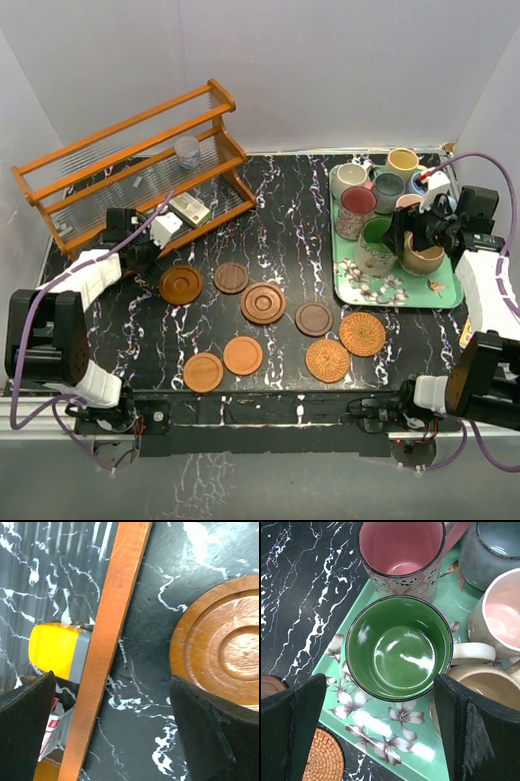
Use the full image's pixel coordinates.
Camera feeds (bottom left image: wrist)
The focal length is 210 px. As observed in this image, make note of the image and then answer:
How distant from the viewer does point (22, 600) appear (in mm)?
193

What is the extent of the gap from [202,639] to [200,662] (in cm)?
1.7

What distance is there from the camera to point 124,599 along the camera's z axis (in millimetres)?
149

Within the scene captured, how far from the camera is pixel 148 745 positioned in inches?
8.04

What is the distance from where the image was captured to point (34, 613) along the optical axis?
194 millimetres

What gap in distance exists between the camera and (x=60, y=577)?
18.0cm

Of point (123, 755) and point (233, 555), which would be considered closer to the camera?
point (233, 555)

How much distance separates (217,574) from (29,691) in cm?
14.4

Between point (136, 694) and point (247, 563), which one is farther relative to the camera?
point (136, 694)

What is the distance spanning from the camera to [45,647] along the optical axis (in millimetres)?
170

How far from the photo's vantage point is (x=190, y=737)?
0.11m

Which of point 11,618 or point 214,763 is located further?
point 11,618

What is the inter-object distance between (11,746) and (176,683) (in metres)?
0.10

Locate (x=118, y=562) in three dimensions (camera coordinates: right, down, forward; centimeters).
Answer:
(-0.8, -6.0, 14.3)

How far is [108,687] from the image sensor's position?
0.648 ft

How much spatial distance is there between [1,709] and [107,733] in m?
0.15

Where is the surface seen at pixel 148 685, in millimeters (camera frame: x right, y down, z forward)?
(17, 30, 188)
